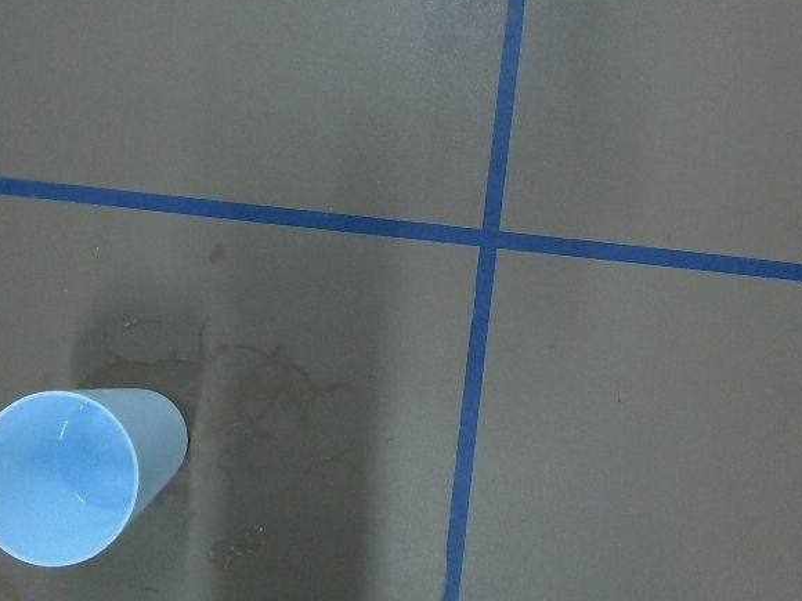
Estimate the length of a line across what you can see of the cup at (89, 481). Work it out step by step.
Actual size ≈ 7.4 cm
Opposite edges: (89, 390), (89, 557)
Size in pixels = 557 - 390 = 167 px
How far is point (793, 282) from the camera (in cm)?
36.2
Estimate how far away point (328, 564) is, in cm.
35.9
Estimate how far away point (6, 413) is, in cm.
28.7
